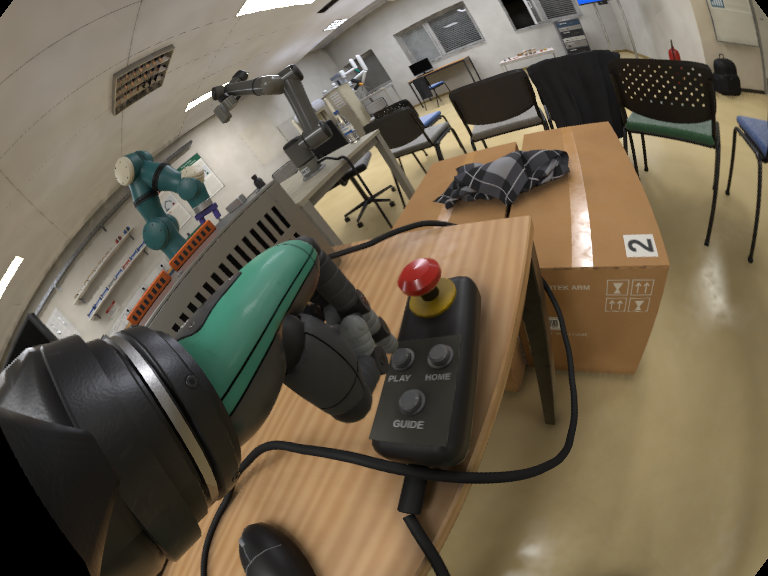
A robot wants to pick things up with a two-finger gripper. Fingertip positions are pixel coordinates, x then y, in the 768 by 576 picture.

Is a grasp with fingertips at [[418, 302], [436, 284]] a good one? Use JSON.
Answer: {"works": false, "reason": "too_narrow"}

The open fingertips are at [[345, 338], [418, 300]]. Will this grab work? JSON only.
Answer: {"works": false, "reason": "finger_hits_object"}

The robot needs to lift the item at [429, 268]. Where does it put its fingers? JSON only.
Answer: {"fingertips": [[402, 315], [461, 277]]}

